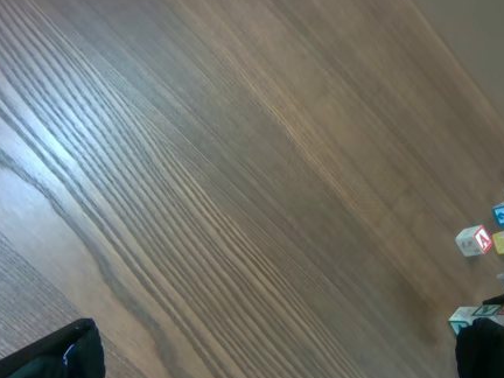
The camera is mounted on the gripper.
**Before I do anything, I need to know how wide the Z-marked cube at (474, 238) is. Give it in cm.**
4.0 cm wide.

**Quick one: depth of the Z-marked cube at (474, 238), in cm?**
Somewhere near 50.1 cm.

